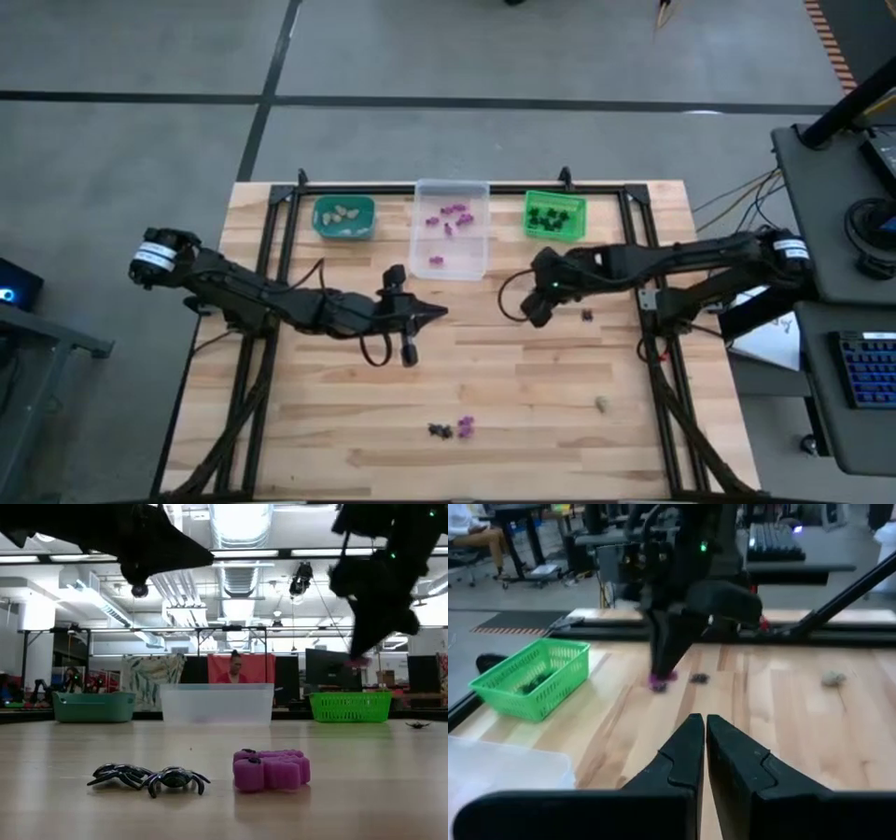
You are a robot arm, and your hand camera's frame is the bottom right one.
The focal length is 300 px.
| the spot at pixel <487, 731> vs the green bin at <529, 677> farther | the green bin at <529, 677> |
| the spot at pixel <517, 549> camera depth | 171 in |
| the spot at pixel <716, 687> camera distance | 18 in |
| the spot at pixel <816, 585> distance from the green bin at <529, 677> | 29 in |
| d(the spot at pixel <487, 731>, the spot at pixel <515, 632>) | 110 in |
